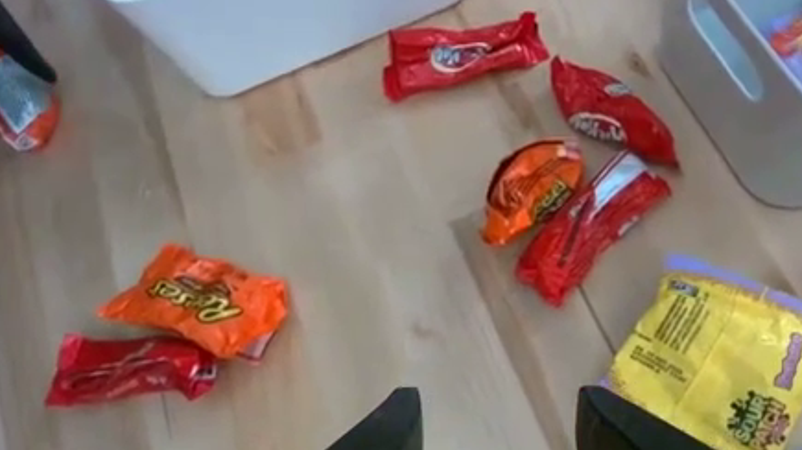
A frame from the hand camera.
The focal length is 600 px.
To reach the yellow candy packet seen at column 729, row 347, which way would the orange candy packet seen at column 196, row 296 need to slide across the image, right or left?

right

Where the orange candy packet seen at column 196, row 296 is the reference, is the red packet seen at column 627, row 190 right or left of it in the photo?

right

